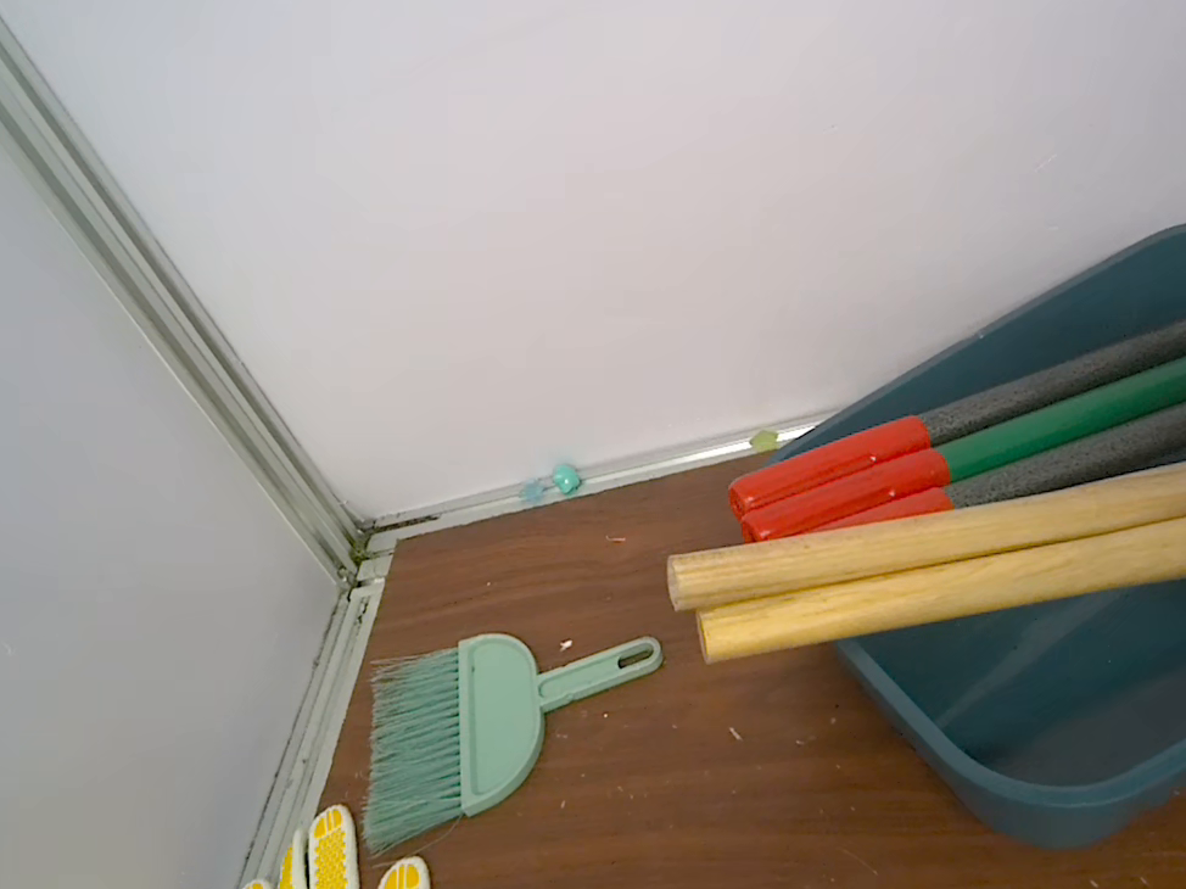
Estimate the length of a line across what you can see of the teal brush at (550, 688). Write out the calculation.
True span ≈ 18.9 cm
Edge pixels: (370, 764), (659, 644)
Apparent span = √((659 − 370)² + (764 − 644)²) = 313 px
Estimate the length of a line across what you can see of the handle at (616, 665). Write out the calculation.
True span ≈ 7.7 cm
Edge pixels: (538, 694), (660, 650)
Apparent span = √((660 − 538)² + (694 − 650)²) = 130 px
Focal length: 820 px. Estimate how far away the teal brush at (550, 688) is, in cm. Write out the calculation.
Distance from the camera = focal length × true span ÷ apparent span = 820 × 18.9 ÷ 313 = 49.5 cm
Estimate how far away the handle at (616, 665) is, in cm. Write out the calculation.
Distance from the camera = focal length × true span ÷ apparent span = 820 × 7.7 ÷ 130 = 48.6 cm
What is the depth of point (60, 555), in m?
0.454
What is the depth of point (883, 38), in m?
0.447
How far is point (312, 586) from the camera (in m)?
0.646
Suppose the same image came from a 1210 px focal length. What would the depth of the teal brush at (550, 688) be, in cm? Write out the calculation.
Distance from the camera = focal length × true span ÷ apparent span = 1210 × 18.9 ÷ 313 = 73.1 cm
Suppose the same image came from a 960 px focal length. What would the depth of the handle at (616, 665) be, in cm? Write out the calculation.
Distance from the camera = focal length × true span ÷ apparent span = 960 × 7.7 ÷ 130 = 56.9 cm
